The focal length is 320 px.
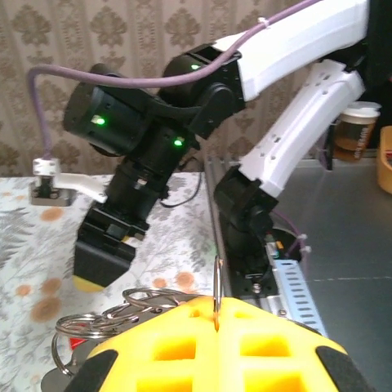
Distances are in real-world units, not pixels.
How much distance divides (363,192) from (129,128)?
58.3 centimetres

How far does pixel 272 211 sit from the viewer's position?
0.630 m

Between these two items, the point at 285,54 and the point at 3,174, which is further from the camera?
the point at 3,174

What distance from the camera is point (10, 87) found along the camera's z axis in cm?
67.1

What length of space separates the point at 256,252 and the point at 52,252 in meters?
0.341

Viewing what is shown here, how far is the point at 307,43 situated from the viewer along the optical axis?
0.349m

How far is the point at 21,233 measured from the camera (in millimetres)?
583

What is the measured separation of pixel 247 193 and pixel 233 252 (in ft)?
0.407

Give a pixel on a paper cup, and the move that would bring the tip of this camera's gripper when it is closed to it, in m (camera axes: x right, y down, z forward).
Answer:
(354, 130), offset (0.373, -0.189, 0.645)

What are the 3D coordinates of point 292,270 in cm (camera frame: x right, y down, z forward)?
(15.9, 12.1, 51.5)

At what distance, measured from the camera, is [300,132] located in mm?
423

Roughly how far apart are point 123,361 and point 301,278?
0.486 m

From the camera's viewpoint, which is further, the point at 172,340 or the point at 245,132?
the point at 245,132

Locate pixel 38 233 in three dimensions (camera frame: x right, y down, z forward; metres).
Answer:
(-0.282, 0.067, 0.583)

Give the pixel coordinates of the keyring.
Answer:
[218, 280]

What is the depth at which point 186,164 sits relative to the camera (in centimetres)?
79.9

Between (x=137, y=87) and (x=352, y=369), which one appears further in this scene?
(x=137, y=87)

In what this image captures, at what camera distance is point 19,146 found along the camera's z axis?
2.466 feet

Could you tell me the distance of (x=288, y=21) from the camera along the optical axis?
0.341 metres
